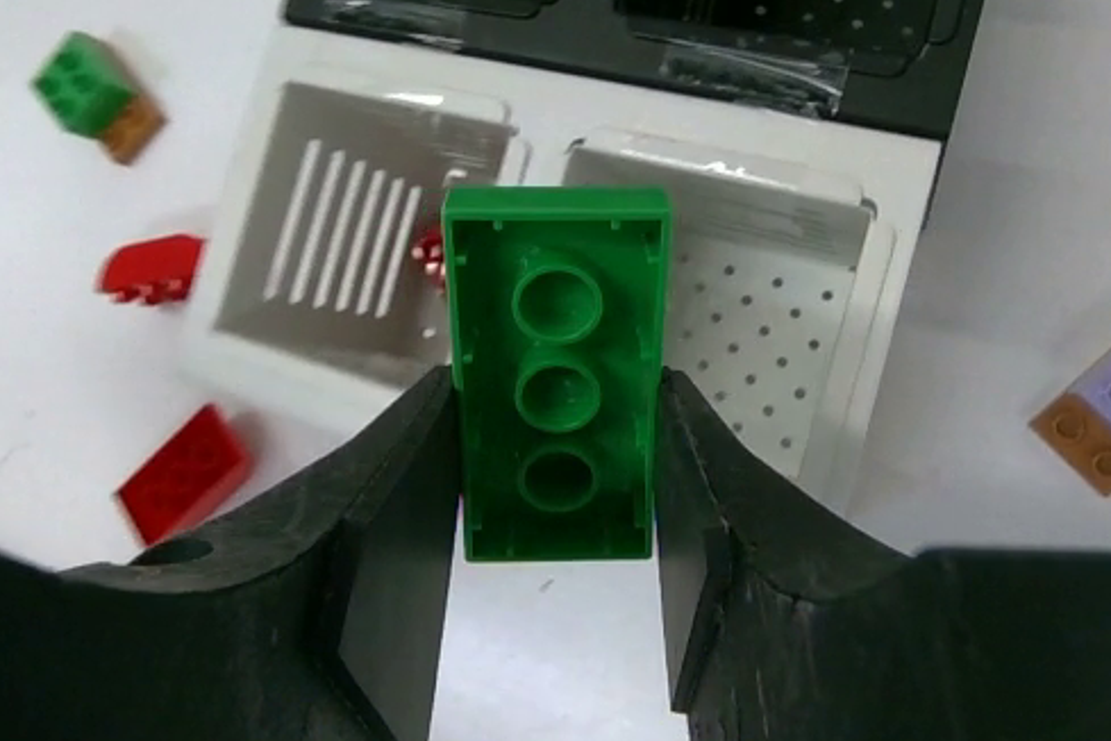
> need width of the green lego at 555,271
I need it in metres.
around 0.030 m
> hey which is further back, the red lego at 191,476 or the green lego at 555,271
the red lego
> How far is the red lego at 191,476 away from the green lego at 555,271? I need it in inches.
around 12.2 in
